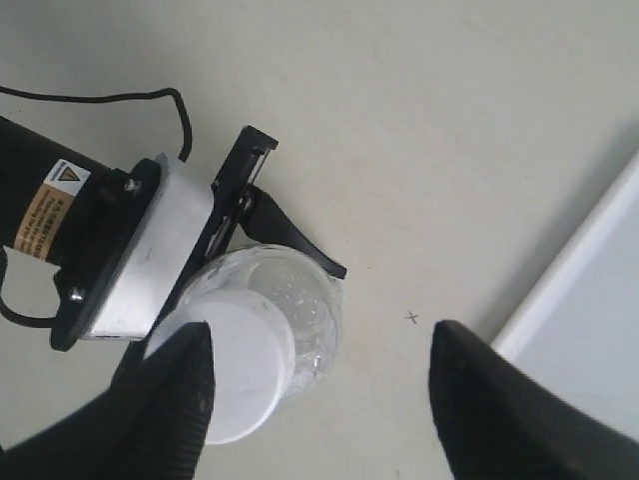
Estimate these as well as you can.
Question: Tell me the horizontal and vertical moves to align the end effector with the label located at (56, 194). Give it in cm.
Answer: left by 12, up by 1

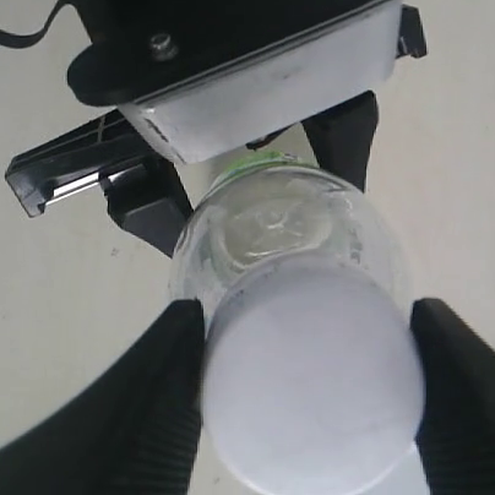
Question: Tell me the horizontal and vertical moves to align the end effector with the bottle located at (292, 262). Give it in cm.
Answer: left by 0, up by 2

